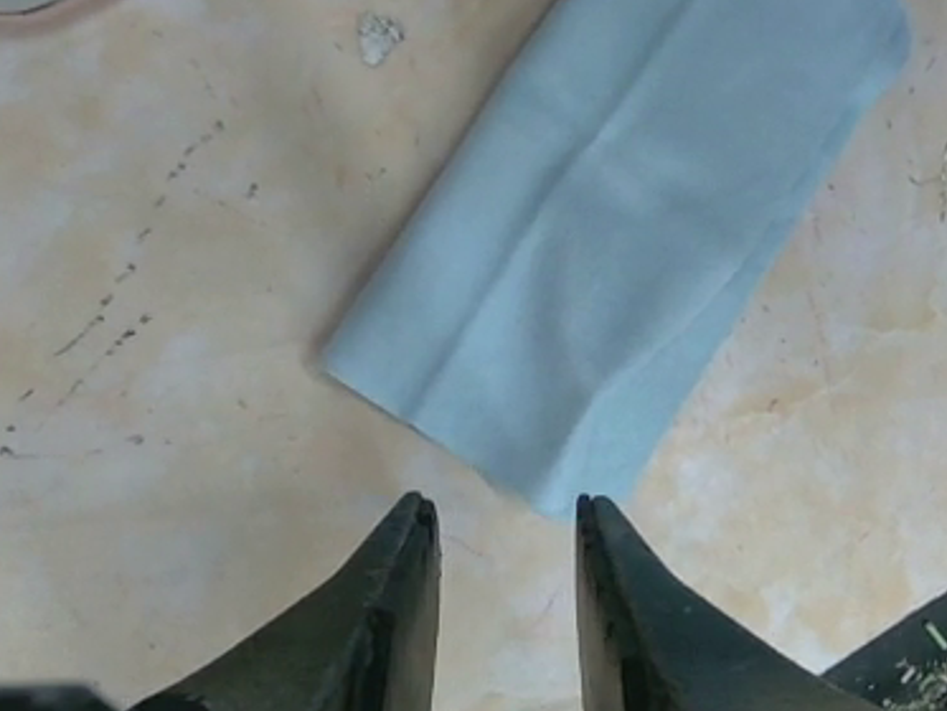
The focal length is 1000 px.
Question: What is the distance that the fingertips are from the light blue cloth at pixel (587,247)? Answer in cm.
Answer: 6.9 centimetres

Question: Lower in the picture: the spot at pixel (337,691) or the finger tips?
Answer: the spot at pixel (337,691)

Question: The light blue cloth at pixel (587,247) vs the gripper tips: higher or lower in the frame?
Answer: higher

